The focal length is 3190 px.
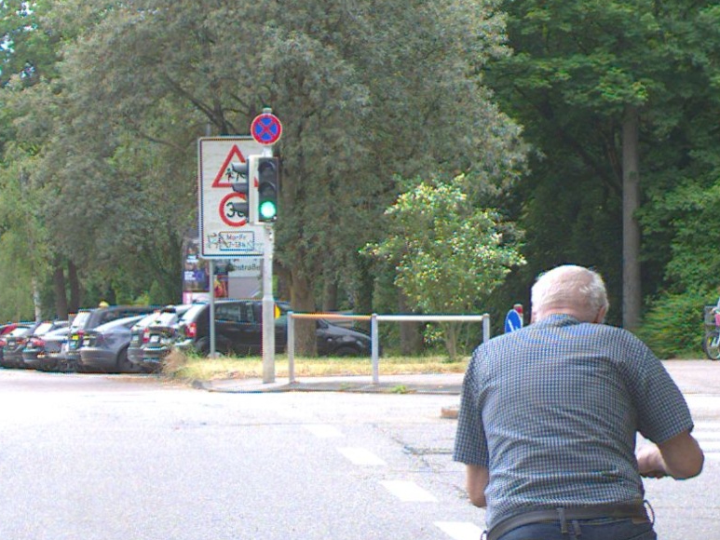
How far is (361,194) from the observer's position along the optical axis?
52361mm

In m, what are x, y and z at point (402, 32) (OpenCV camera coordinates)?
(0.68, -3.73, 50.57)

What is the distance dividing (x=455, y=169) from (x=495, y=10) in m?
2.70

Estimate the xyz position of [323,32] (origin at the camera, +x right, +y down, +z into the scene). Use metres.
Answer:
(-0.57, -3.68, 49.85)

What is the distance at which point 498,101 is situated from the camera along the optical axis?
5249cm

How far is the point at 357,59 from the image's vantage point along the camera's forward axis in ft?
165

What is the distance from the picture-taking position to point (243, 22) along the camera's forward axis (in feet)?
166

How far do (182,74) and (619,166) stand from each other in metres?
14.2

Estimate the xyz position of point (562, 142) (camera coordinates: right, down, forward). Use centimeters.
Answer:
(387, -242, 6115)

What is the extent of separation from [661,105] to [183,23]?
1285 cm

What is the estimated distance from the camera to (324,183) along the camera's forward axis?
52.8 m

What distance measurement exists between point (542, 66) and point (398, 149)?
34.6 feet

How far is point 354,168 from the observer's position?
50.2 metres

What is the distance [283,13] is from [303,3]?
84 cm

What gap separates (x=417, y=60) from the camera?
172 feet

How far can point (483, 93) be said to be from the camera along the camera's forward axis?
5105 centimetres

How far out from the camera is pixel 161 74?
5208 centimetres
